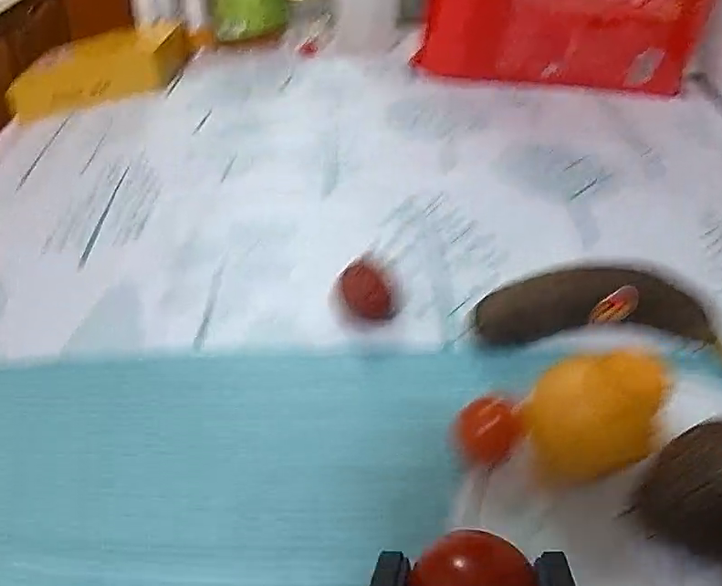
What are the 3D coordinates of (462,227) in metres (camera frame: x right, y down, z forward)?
(0.059, -0.040, 0.334)

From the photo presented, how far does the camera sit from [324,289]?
0.978 ft

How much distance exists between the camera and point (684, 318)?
10.17 inches

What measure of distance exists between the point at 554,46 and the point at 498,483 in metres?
0.412

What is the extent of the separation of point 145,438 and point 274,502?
0.071m

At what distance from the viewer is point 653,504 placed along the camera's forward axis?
17.7 centimetres

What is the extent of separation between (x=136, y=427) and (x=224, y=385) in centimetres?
4.7

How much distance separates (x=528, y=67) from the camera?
18.93 inches

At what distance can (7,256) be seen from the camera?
0.345 m

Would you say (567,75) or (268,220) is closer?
(268,220)

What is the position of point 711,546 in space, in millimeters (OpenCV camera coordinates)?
(129, 89, 162)

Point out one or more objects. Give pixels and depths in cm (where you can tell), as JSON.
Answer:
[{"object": "bench", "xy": [101, 468], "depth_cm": 22.7}, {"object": "lone dark red fruit", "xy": [366, 292], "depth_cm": 26.7}, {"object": "brown avocado-like fruit", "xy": [713, 491], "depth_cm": 16.2}, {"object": "darkened banana", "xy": [603, 308], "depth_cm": 25.8}, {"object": "clear plate", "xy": [704, 395]}]

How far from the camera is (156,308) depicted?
11.62 inches

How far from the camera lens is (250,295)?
0.298 metres

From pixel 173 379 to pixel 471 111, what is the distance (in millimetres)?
323

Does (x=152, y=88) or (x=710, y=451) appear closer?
(x=710, y=451)

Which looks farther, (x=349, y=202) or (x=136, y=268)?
(x=349, y=202)

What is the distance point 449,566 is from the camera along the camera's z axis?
9.8 cm
